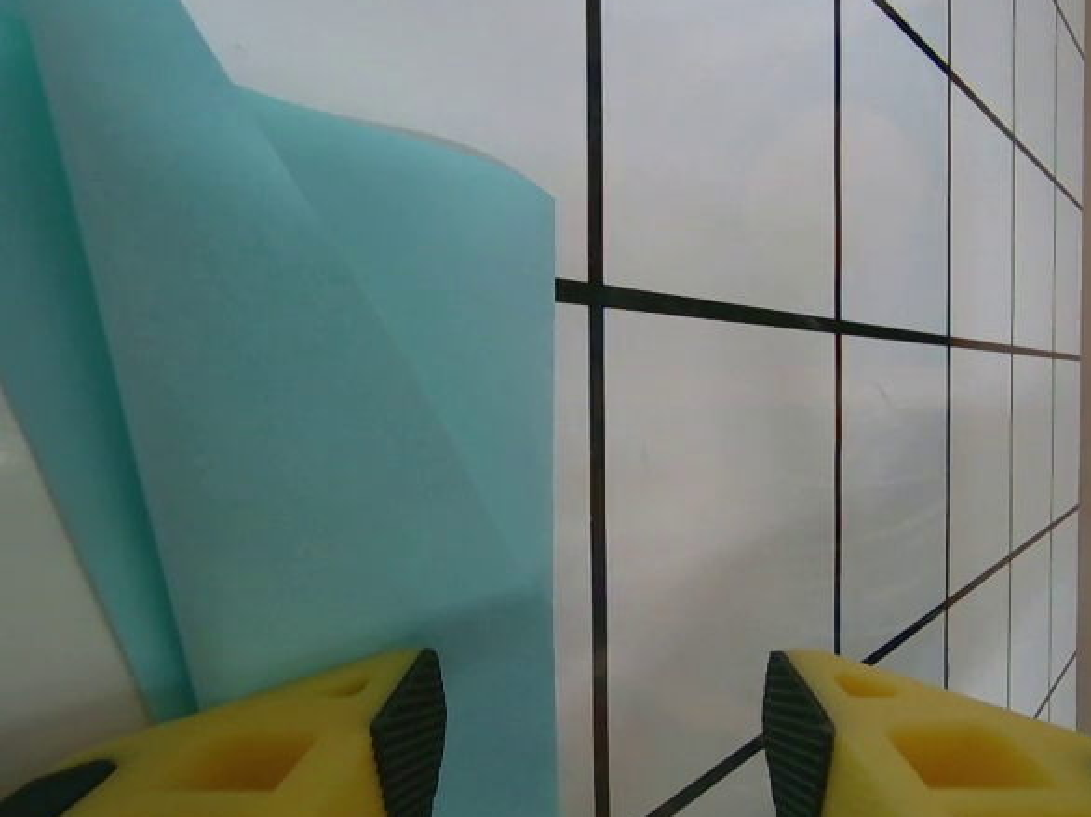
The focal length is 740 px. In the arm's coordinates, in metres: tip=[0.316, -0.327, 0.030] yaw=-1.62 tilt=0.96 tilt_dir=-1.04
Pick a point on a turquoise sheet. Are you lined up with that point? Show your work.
Turquoise sheet: at (280, 311)
Where the gripper would land if lowered straight down: (485, 646)
Gap right in the picture ≈ -0.032 m
Gap up in the picture ≈ 0.045 m
Picture right, in the arm's axes = (cos(yaw), sin(yaw)) = (cos(-1.62), sin(-1.62)) = (-0.049, -0.999)
Picture up, in the arm's axes = (-sin(yaw), cos(yaw)) = (0.999, -0.049)
Move = gap right * picture right + gap up * picture up = -0.032 * (-0.049, -0.999) + 0.045 * (0.999, -0.049) = (0.047, 0.030) m
Goal = tip + move = (0.316, -0.327) + (0.047, 0.030) = (0.363, -0.297) m
Length of the move = sqrt(0.047^2 + 0.030^2) = 0.056 m
Lined up (within 0.02 m)? 0.056 >= 0.02, so no
